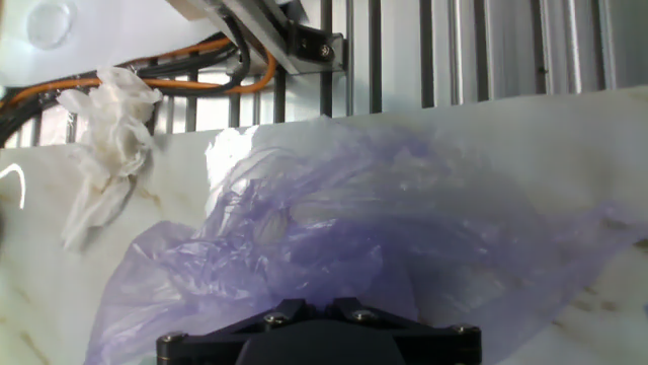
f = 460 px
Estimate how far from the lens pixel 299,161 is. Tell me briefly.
Roughly 34.2 cm from the viewpoint.
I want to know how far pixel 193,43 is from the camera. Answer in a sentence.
It's about 38.6 cm away.
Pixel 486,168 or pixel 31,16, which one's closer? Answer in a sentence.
The closer one is pixel 486,168.
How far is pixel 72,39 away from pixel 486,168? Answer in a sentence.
That's roughly 38.3 cm.
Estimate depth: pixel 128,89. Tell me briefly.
38.1 cm.
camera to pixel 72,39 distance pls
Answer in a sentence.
The depth is 42.6 cm.
